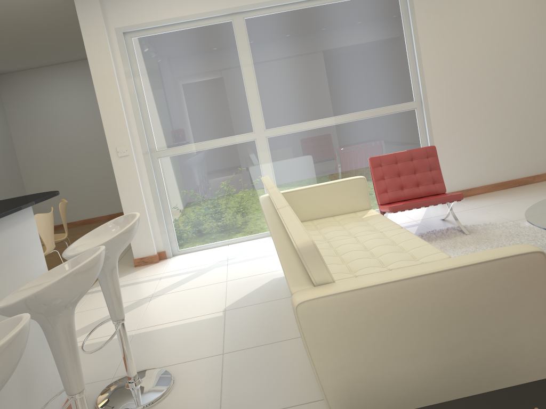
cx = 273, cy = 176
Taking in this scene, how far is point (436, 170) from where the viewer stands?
4.84 meters

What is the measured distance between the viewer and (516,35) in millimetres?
5659

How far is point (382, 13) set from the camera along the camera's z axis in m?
5.56

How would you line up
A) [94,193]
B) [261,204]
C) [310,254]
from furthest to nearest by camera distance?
[94,193] > [261,204] > [310,254]

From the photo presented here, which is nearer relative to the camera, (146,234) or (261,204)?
(261,204)

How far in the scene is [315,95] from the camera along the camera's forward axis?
5.61m

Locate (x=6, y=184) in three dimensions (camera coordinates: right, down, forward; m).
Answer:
(-4.90, 0.14, 8.66)

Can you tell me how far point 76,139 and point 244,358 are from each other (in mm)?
7682

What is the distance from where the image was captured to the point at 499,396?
58.2 inches

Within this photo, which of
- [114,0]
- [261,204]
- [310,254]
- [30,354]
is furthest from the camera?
[114,0]

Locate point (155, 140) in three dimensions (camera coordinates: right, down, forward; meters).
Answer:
(-1.37, -0.42, 5.51)

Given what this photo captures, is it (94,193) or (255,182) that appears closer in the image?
(255,182)

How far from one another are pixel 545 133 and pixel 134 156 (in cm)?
497

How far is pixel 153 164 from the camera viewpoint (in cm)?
553

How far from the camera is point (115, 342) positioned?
3.49 meters

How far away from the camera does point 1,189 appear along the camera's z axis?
333 inches

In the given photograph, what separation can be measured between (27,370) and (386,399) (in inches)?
66.1

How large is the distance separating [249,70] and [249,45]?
0.92 ft

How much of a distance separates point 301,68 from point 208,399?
13.0 feet

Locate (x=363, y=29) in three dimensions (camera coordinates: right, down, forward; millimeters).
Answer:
(1072, -1743, 5566)

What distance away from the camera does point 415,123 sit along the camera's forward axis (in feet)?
18.8

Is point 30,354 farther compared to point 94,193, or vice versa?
point 94,193

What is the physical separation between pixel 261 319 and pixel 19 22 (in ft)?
16.7
